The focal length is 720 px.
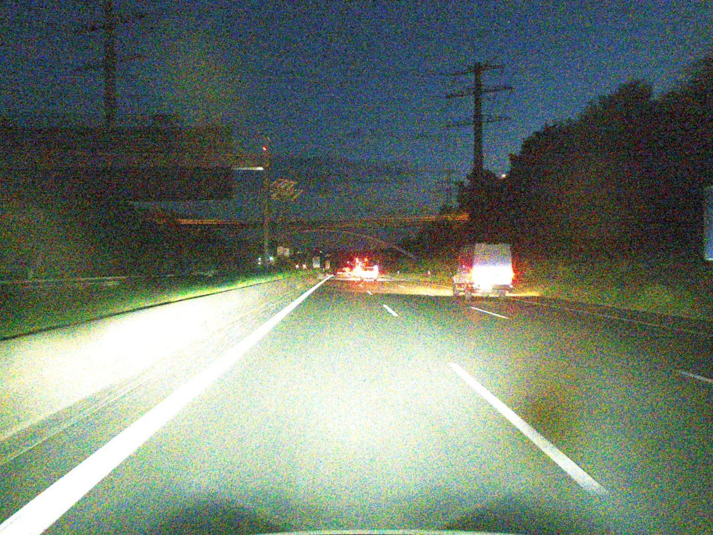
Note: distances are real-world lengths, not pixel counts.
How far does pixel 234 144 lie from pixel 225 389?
3446cm

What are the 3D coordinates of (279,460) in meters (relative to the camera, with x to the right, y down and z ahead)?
(-0.60, 1.43, 5.60)

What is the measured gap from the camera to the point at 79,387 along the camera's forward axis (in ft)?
26.4

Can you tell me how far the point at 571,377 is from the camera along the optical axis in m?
10.1

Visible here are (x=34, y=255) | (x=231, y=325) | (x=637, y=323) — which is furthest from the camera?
(x=34, y=255)

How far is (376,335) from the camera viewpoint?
52.0 ft

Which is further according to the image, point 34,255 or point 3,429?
point 34,255

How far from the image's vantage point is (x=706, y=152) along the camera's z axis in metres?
43.8

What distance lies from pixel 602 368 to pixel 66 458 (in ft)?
27.0

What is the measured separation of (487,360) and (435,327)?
6175 millimetres

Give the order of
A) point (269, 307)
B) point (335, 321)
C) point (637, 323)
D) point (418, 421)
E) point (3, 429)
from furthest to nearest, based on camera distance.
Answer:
point (269, 307), point (637, 323), point (335, 321), point (418, 421), point (3, 429)

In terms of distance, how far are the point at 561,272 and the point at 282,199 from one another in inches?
791

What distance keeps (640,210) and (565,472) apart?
141 ft

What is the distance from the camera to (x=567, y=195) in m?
63.3

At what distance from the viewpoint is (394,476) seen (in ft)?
17.5

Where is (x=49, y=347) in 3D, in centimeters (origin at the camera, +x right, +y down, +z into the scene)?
(-325, 81, 764)

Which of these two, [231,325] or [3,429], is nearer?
[3,429]

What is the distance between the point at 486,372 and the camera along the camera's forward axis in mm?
10621

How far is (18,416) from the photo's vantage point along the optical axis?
21.3 ft

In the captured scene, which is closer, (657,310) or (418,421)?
(418,421)

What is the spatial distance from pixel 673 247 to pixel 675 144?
15.6 m

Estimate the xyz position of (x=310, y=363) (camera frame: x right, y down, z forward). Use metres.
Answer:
(-0.72, 1.43, 11.25)

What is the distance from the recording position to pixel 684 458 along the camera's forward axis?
19.3ft
